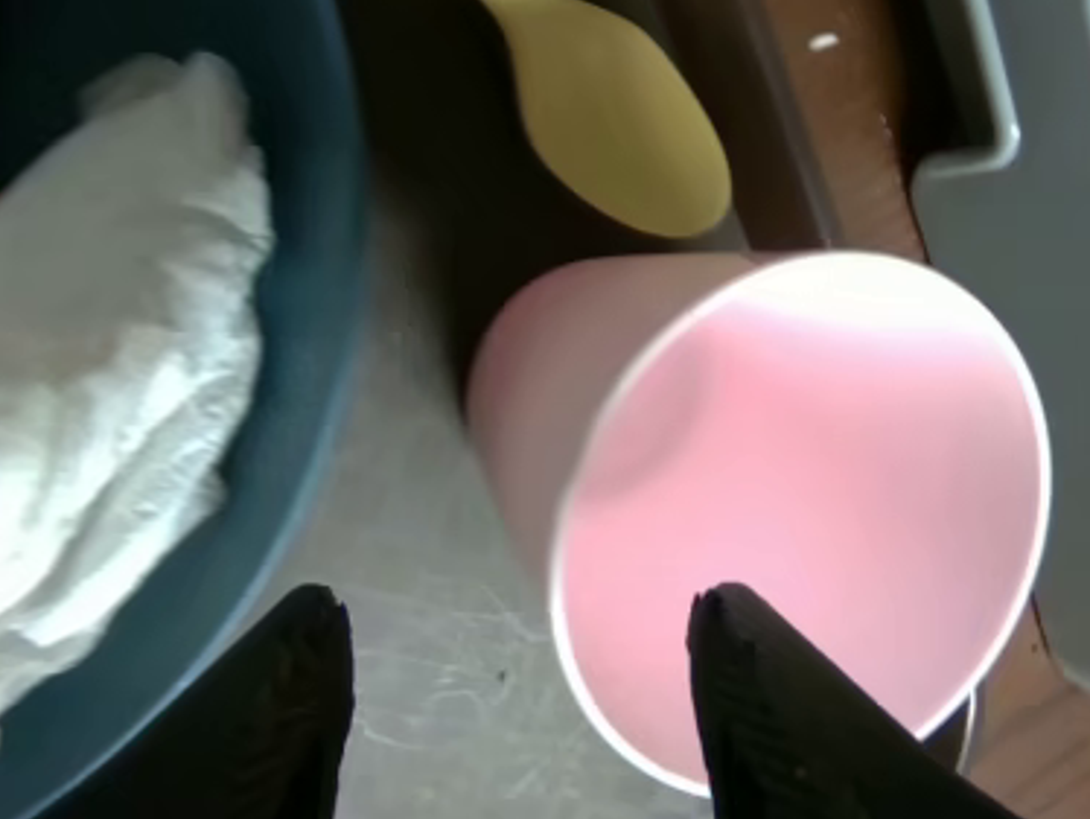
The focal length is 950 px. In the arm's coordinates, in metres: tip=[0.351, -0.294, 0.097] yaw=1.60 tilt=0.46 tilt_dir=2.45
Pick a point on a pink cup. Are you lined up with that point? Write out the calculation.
Pink cup: pixel (759, 426)
Where the gripper would land: (350, 409)
Error right in the image ≈ 0.073 m
Error up in the image ≈ 0.000 m
Image right, in the arm's axes = (cos(yaw), sin(yaw)) = (cos(1.60), sin(1.60)) = (-0.029, 1.000)
Image up, in the arm's axes = (-sin(yaw), cos(yaw)) = (-1.000, -0.029)
Move = error right × image right + error up × image up = 0.073 × (-0.029, 1.000) + 0.000 × (-1.000, -0.029) = (-0.002, 0.073) m
New position = tip + move = (0.351, -0.294) + (-0.002, 0.073) = (0.349, -0.221) m
Length of the move = √((-0.002)² + 0.073²) = 0.073 m
Lined up (within 0.02 m)? 0.073 ≥ 0.02, so no
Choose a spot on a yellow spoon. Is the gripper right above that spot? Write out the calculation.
Yellow spoon: pixel (625, 138)
Where the gripper would land: (350, 409)
Error right in the image ≈ 0.054 m
Error up in the image ≈ 0.054 m
Image right, in the arm's axes = (cos(yaw), sin(yaw)) = (cos(1.60), sin(1.60)) = (-0.029, 1.000)
Image up, in the arm's axes = (-sin(yaw), cos(yaw)) = (-1.000, -0.029)
Move = error right × image right + error up × image up = 0.054 × (-0.029, 1.000) + 0.054 × (-1.000, -0.029) = (-0.056, 0.052) m
New position = tip + move = (0.351, -0.294) + (-0.056, 0.052) = (0.295, -0.242) m
Length of the move = √((-0.056)² + 0.052²) = 0.076 m
Lined up (within 0.02 m)? 0.076 ≥ 0.02, so no
